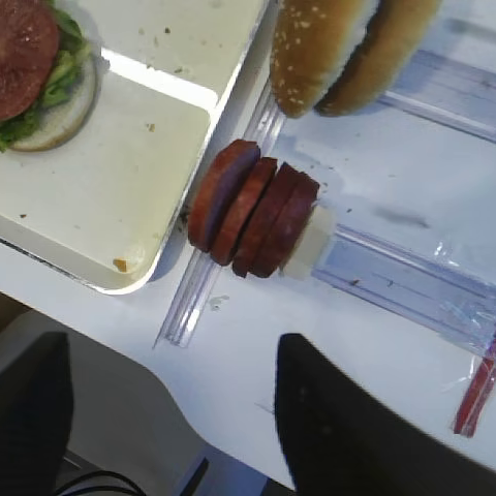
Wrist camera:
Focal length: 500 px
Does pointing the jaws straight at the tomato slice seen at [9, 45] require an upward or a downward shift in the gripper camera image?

up

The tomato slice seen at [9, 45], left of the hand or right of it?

left

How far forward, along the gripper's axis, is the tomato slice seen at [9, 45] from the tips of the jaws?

0.228 metres

